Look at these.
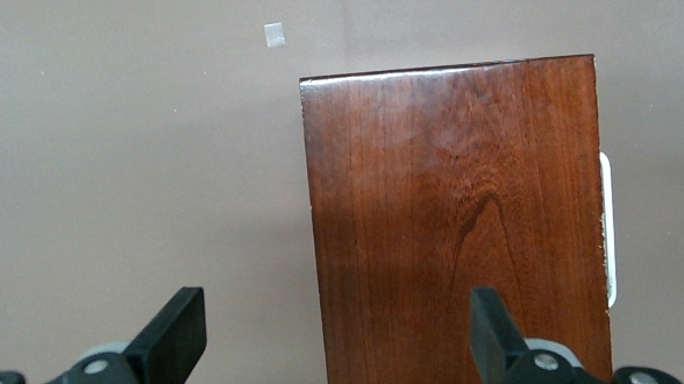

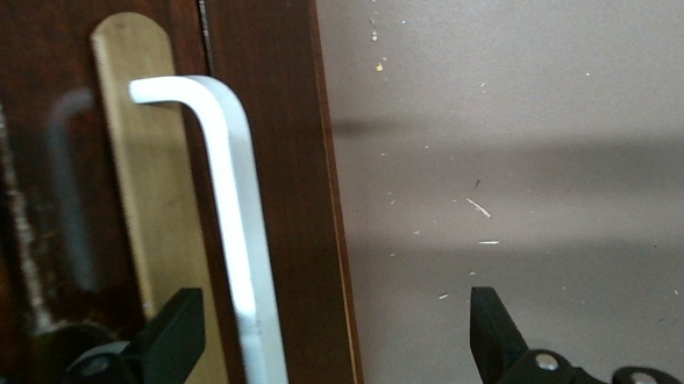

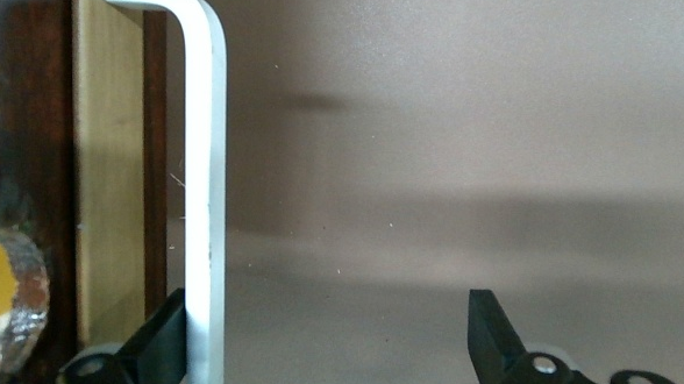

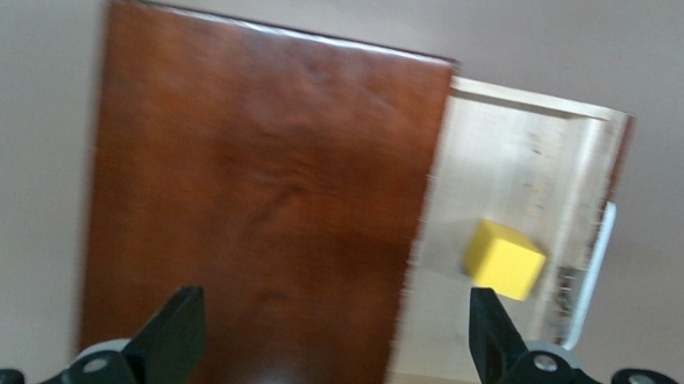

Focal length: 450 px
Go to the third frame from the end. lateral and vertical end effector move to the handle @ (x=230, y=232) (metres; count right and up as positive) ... [-0.030, 0.034]
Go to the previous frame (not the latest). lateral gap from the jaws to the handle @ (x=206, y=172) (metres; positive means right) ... -0.034
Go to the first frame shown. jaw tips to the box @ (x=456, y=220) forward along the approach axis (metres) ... 0.227
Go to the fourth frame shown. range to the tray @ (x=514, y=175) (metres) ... 0.440
